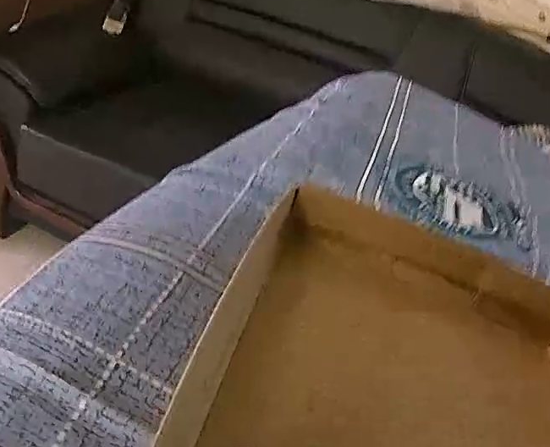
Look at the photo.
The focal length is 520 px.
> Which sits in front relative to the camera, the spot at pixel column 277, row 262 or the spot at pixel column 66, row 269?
The spot at pixel column 66, row 269.
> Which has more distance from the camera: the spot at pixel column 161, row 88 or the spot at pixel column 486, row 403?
The spot at pixel column 161, row 88.
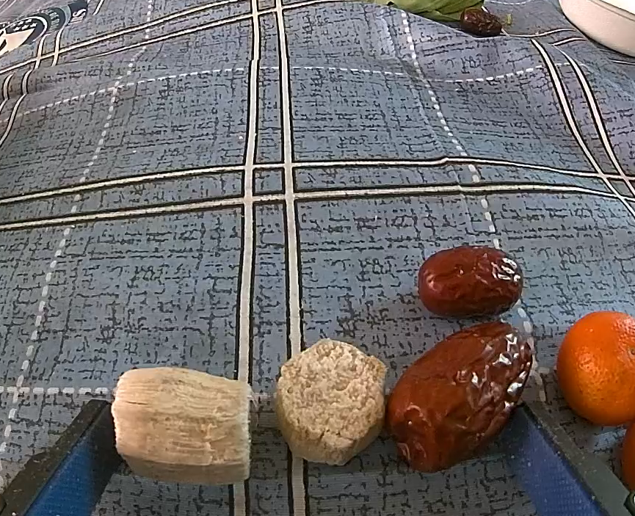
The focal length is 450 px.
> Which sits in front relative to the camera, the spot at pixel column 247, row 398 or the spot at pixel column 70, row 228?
The spot at pixel column 247, row 398.
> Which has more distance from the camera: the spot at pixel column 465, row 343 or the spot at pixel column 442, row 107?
The spot at pixel column 442, row 107.
